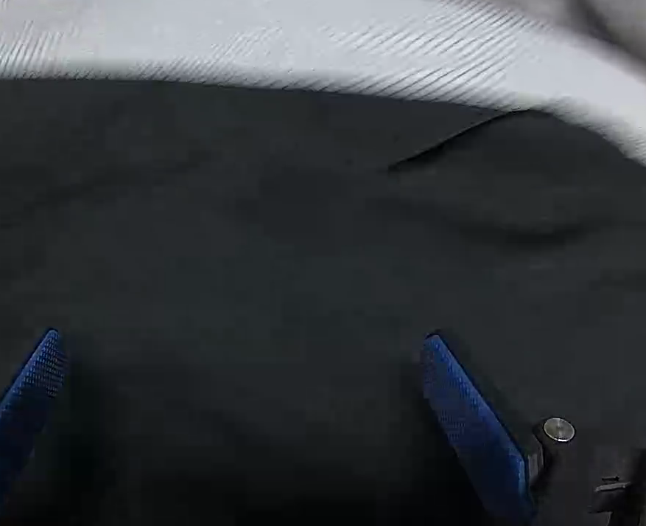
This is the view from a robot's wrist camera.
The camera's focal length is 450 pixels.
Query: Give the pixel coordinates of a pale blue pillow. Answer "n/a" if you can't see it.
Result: n/a
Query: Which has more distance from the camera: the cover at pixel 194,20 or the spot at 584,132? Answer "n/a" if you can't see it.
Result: The cover at pixel 194,20
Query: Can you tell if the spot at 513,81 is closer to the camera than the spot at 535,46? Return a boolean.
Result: True
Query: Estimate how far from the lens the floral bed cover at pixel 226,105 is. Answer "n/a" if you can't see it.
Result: n/a
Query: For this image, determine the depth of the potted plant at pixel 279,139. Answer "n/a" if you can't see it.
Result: n/a
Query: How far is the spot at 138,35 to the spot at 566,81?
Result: 35.9 cm
